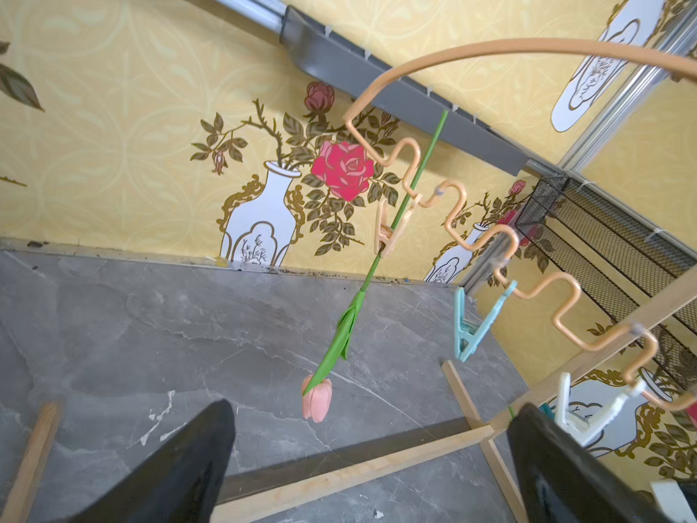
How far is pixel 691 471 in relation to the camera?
0.503m

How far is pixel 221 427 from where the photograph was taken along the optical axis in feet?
0.306

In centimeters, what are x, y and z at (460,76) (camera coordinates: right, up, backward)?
(19.8, 30.6, -49.5)

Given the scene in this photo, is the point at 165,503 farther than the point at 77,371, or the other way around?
the point at 77,371

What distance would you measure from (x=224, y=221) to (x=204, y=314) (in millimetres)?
158

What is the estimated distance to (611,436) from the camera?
1.984 feet

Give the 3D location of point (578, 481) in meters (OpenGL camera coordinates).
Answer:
(0.052, -0.047, -0.064)

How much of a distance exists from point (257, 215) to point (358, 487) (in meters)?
0.439

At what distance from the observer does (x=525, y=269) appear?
31.54 inches

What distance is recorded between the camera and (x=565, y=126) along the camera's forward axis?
64.2 cm

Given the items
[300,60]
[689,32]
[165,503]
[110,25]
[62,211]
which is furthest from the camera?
[689,32]

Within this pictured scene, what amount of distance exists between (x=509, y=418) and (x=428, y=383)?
0.148m

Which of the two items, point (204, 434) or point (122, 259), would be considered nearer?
point (204, 434)

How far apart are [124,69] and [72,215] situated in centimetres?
22.4

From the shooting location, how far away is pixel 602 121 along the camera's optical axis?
641mm

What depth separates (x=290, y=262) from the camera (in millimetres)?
659

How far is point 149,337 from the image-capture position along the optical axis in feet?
1.405

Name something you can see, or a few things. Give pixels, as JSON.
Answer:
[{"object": "pink tulip", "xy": [317, 398]}]
